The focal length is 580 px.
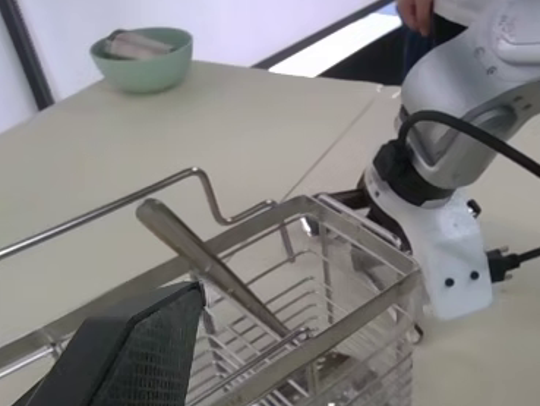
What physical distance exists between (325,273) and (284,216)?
0.04 meters

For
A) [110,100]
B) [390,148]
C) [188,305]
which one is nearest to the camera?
[188,305]

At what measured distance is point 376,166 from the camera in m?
0.35

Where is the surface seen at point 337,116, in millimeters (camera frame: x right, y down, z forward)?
(79, -100, 688)

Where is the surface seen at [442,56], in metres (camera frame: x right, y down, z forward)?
(0.089, -0.076, 0.301)

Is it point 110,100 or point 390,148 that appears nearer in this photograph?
point 390,148

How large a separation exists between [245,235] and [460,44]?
14.7cm

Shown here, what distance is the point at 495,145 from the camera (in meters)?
0.28

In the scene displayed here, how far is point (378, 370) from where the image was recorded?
0.26 metres

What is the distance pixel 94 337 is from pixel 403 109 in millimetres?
279

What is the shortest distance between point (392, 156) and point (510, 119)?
0.07 metres

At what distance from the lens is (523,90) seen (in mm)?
274

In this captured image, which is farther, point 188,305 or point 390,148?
point 390,148

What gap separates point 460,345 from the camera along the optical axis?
0.36 meters

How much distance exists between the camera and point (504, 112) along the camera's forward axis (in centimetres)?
28.6

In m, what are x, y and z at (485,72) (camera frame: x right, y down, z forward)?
(0.106, -0.065, 0.283)

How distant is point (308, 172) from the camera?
0.59m

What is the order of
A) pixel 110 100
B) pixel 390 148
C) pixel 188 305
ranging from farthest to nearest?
pixel 110 100, pixel 390 148, pixel 188 305

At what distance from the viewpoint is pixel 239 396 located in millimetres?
198

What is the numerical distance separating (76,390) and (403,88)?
0.939ft

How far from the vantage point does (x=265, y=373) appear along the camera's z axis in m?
0.20

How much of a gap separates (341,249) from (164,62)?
55.8 cm
